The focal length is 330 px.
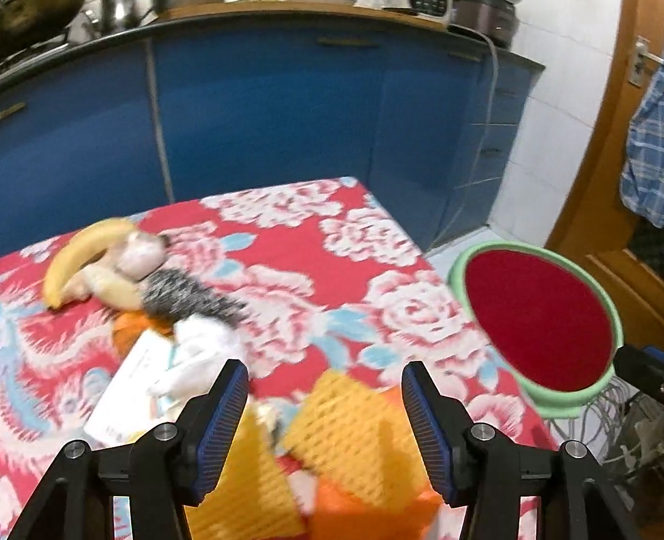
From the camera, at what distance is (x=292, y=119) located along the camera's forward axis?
0.578 meters

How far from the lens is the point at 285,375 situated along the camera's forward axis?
23.3cm

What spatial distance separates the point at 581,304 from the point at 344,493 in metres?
0.417

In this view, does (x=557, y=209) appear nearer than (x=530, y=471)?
No

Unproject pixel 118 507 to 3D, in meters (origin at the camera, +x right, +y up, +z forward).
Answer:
(-0.139, -0.153, 0.139)

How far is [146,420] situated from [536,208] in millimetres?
1405

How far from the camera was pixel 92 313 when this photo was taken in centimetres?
25.5

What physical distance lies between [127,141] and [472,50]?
0.847 m

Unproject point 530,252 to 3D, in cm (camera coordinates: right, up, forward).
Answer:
(28.2, 2.7, 41.0)

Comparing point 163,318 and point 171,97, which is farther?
point 171,97

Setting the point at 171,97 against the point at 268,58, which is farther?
the point at 268,58

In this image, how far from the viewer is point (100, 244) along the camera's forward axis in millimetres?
301

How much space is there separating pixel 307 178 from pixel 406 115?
0.972 ft

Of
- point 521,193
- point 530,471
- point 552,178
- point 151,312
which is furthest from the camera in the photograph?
point 521,193

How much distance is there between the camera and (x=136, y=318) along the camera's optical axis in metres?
0.231

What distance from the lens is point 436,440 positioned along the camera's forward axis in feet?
0.246

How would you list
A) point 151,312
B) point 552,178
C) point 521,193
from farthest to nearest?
point 521,193
point 552,178
point 151,312

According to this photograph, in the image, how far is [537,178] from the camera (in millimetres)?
1093

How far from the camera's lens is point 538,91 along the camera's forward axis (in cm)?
92.9

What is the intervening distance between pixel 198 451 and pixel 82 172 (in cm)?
53.7

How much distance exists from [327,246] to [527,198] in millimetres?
1179

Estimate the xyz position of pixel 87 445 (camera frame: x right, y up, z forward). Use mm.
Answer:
(-63, -45, 59)

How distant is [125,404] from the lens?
0.169 metres
